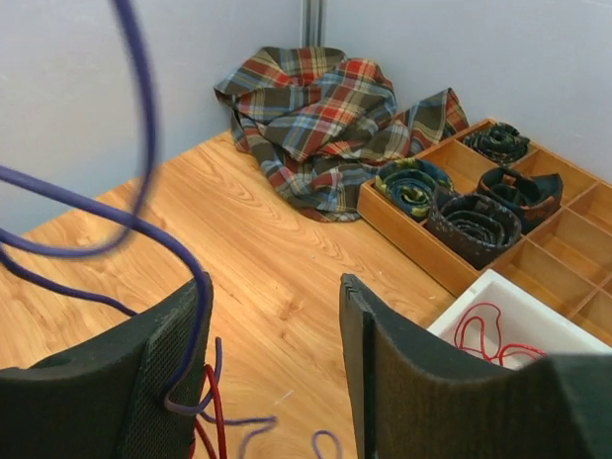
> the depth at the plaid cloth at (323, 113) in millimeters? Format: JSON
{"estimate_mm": 633}
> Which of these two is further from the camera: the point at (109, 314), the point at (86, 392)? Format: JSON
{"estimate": "point at (109, 314)"}
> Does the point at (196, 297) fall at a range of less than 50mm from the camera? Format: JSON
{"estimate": false}
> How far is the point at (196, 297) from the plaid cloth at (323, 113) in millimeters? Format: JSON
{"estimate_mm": 553}
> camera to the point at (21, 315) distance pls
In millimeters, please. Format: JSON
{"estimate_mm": 452}
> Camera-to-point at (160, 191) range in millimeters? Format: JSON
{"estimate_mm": 595}
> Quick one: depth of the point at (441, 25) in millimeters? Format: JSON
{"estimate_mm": 621}
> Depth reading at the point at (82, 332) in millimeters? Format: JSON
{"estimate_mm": 439}
